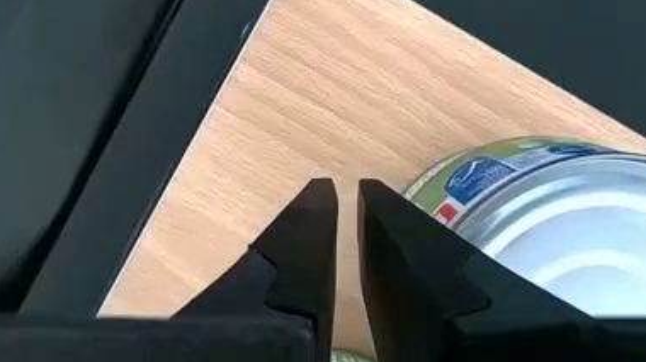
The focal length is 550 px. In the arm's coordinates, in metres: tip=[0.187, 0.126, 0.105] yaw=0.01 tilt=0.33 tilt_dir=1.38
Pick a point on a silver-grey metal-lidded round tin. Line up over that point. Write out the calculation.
Silver-grey metal-lidded round tin: at (606, 221)
Going straight down, the gripper lands at: (312, 170)
Offset right in the picture ≈ 0.056 m
Offset up in the picture ≈ -0.004 m
Picture right, in the arm's axes = (cos(yaw), sin(yaw)) = (cos(0.01), sin(0.01)) = (1.000, 0.010)
Picture up, in the arm's axes = (-sin(yaw), cos(yaw)) = (-0.010, 1.000)
Move = offset right × picture right + offset up × picture up = 0.056 × (1.000, 0.010) + (-0.004) × (-0.010, 1.000) = (0.056, -0.003) m
New position = tip + move = (0.187, 0.126) + (0.056, -0.003) = (0.243, 0.123) m
Distance to move = √(0.056² + (-0.003)²) = 0.056 m
Already lined up (within 0.02 m)? 0.056 ≥ 0.02, so no
